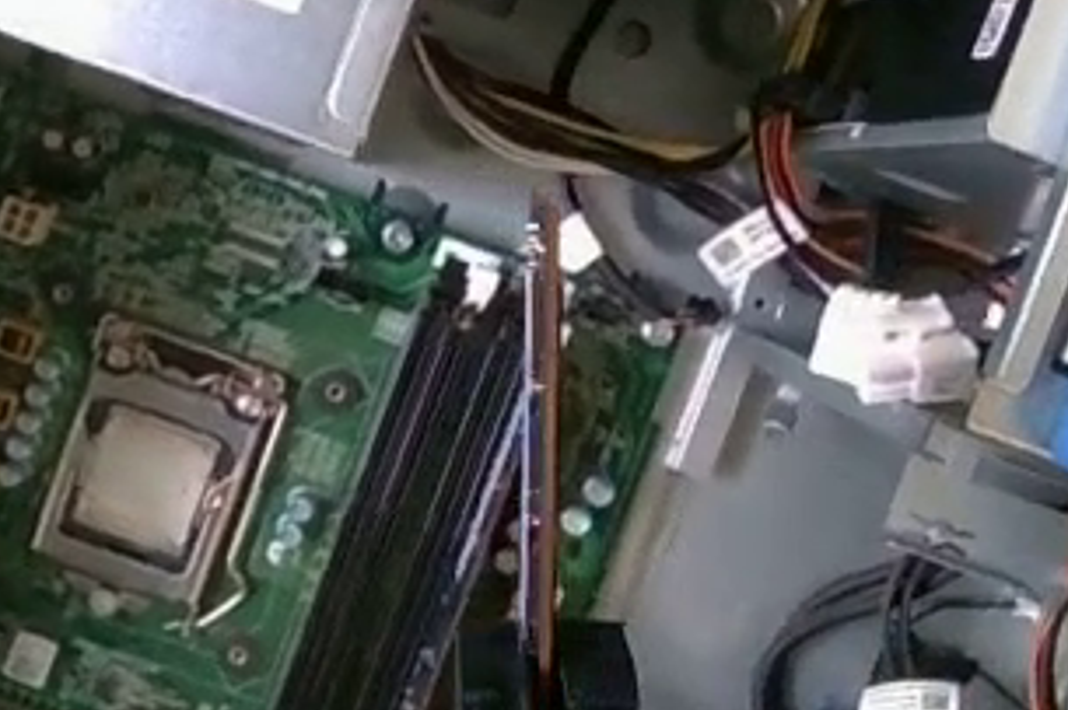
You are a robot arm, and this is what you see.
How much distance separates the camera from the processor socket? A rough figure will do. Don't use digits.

thirty-six centimetres

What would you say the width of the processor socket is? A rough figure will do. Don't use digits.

five centimetres

